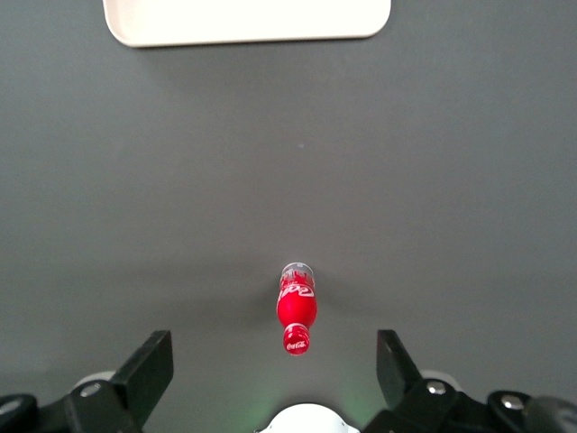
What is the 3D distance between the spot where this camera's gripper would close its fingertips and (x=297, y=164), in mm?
384

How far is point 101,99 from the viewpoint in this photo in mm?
492

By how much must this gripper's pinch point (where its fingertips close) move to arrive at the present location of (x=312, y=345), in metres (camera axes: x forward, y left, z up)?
(0.429, -0.043, -0.163)

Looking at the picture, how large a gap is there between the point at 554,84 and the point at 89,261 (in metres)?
0.746

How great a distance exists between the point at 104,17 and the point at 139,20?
49mm

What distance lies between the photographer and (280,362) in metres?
0.591

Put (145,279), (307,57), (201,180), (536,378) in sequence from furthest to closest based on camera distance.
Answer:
(536,378) → (145,279) → (201,180) → (307,57)

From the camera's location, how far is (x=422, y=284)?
0.560 metres

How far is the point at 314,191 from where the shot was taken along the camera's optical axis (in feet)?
1.722

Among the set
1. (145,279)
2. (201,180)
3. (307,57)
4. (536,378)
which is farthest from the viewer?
(536,378)

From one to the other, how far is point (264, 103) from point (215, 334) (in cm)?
37.8

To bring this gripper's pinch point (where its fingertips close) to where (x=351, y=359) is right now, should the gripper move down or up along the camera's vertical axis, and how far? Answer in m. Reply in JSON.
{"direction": "down", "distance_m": 0.190}

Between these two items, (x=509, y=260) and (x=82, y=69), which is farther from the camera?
(x=509, y=260)

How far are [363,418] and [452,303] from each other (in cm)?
26.1

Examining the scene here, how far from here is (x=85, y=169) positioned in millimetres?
514

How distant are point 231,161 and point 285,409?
1.450 ft

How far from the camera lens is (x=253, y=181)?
521mm

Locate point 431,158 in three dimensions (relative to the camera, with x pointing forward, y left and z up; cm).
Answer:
(51.5, -20.6, 8.7)

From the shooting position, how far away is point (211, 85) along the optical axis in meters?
0.489

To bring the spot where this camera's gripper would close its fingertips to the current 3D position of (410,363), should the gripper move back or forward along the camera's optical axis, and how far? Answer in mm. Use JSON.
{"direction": "back", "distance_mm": 47}

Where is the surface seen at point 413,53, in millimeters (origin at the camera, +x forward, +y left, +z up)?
(481, -168, 228)

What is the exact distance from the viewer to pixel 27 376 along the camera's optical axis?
595 millimetres

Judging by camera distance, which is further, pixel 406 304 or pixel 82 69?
pixel 406 304

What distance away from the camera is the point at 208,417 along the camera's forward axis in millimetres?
615

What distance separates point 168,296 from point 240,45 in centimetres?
39.7

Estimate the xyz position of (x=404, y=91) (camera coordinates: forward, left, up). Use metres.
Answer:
(0.493, -0.159, 0.179)
